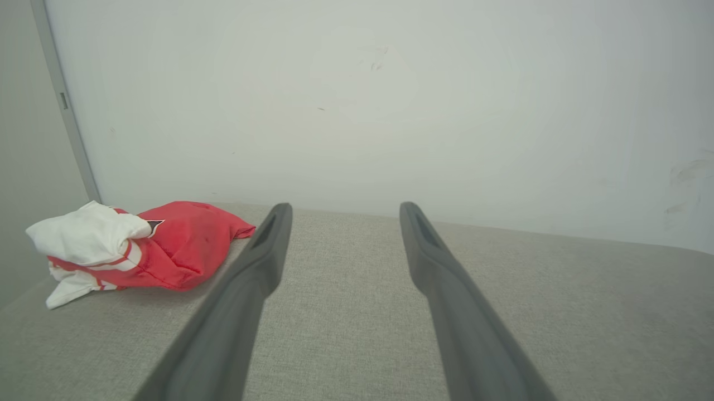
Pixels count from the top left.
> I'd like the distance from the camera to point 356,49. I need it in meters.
The depth is 0.540 meters.
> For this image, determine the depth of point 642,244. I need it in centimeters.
The camera is 47.8 centimeters from point 642,244.
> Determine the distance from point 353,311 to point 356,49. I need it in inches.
My estimate is 18.9 inches.
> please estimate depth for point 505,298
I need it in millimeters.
Somewhere near 317 millimeters.
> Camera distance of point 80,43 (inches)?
Estimated at 22.4 inches.
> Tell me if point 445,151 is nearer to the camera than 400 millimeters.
no
